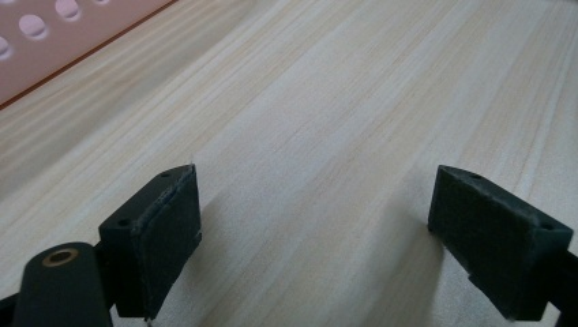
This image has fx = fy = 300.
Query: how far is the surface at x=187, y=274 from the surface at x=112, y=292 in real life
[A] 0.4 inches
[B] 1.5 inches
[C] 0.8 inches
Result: B
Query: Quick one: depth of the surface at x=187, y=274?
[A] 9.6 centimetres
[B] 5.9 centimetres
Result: A
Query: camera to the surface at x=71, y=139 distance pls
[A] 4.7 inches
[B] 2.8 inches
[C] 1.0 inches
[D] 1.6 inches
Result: A
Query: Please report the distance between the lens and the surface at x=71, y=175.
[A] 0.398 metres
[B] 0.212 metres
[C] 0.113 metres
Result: C
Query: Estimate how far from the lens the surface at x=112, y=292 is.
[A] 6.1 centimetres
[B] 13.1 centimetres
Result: A
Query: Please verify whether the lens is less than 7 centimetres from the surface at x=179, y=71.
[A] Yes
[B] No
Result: B
